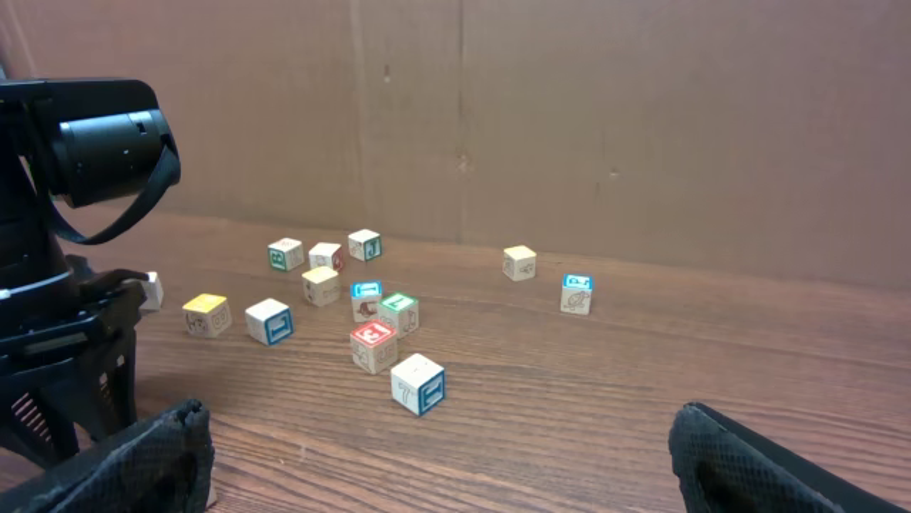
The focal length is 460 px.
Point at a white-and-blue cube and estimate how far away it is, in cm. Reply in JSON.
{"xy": [271, 321], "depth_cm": 43.3}
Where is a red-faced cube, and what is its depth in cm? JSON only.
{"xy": [375, 339], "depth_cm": 39.6}
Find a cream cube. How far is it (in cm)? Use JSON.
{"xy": [419, 376], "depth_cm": 35.1}
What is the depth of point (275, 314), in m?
0.435
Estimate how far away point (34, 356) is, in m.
0.236
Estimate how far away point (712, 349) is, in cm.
42.7
